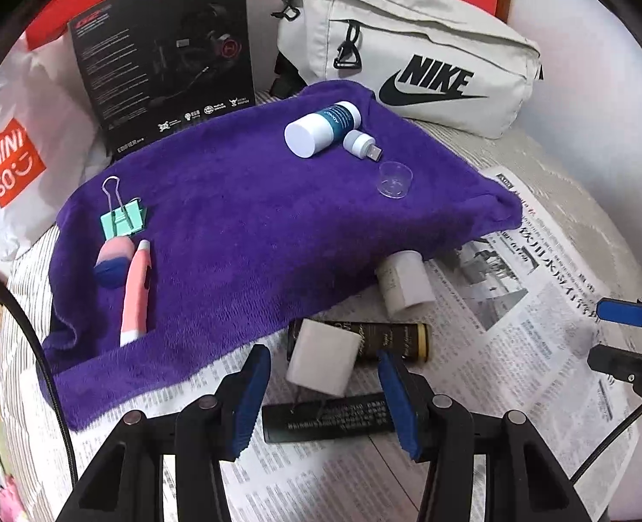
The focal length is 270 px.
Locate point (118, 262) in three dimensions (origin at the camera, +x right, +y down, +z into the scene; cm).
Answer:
(-14.1, -0.2, 14.6)

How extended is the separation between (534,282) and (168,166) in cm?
34.5

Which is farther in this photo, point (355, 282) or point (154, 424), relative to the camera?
point (355, 282)

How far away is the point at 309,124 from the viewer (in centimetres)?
20.5

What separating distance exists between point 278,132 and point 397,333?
224 mm

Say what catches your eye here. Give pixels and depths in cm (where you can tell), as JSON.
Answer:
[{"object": "small white USB plug", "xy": [362, 143], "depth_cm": 21.4}, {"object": "black-and-gold tube", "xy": [396, 342], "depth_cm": 13.1}, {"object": "white-and-blue bottle", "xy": [322, 126], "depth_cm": 21.0}, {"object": "green binder clip", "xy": [124, 219], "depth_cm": 17.5}, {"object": "purple towel", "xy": [251, 225], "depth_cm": 18.3}, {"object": "black product box", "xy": [165, 57]}]

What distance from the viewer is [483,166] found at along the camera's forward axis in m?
0.252

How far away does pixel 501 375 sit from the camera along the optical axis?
0.124m

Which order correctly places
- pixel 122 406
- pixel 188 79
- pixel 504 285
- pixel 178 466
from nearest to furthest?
pixel 178 466 → pixel 122 406 → pixel 504 285 → pixel 188 79

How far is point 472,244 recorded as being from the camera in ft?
0.600

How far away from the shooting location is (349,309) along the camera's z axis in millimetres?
152

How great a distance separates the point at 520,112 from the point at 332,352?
28.96 inches

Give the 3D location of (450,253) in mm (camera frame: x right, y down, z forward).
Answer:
(95, -7, 178)

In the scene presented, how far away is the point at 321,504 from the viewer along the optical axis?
0.088 metres

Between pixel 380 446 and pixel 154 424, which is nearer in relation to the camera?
pixel 154 424

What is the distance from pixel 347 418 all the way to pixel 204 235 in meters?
0.151

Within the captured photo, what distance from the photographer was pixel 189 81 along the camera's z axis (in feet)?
0.792

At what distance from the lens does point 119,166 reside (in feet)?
0.639
